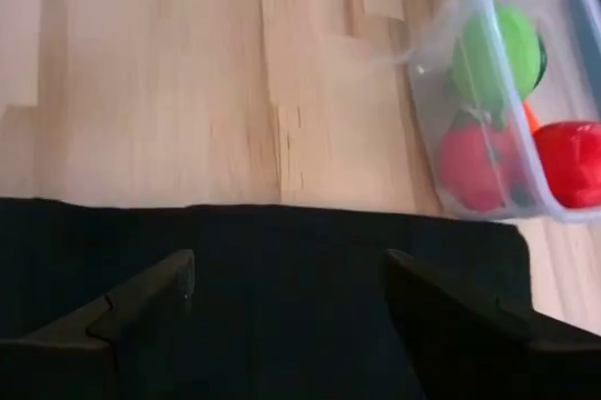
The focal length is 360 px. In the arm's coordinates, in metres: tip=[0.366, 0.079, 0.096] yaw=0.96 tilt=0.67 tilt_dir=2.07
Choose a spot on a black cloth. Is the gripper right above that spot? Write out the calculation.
Black cloth: at (286, 335)
Spot straight below the gripper: (220, 275)
Offset right in the picture ≈ 0.040 m
Offset up in the picture ≈ -0.033 m
Picture right, in the arm's axes = (cos(yaw), sin(yaw)) = (cos(0.96), sin(0.96)) = (0.574, 0.819)
Picture up, in the arm's axes = (-sin(yaw), cos(yaw)) = (-0.819, 0.574)
Move = offset right · picture right + offset up · picture up = 0.040 · (0.574, 0.819) + (-0.033) · (-0.819, 0.574) = (0.050, 0.014) m
New position = tip + move = (0.366, 0.079) + (0.050, 0.014) = (0.416, 0.093) m
Length of the move = √(0.050² + 0.014²) = 0.052 m
Lined up (within 0.02 m)? 0.052 ≥ 0.02, so no
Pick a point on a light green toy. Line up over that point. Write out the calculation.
Light green toy: at (476, 71)
Spot straight below the gripper: (220, 275)
Offset right in the picture ≈ 0.145 m
Offset up in the picture ≈ 0.124 m
Picture right, in the arm's axes = (cos(yaw), sin(yaw)) = (cos(0.96), sin(0.96)) = (0.574, 0.819)
Picture up, in the arm's axes = (-sin(yaw), cos(yaw)) = (-0.819, 0.574)
Move = offset right · picture right + offset up · picture up = 0.145 · (0.574, 0.819) + 0.124 · (-0.819, 0.574) = (-0.018, 0.190) m
New position = tip + move = (0.366, 0.079) + (-0.018, 0.190) = (0.348, 0.269) m
Length of the move = √((-0.018)² + 0.190²) = 0.191 m
Already lined up (within 0.02 m)? 0.191 ≥ 0.02, so no
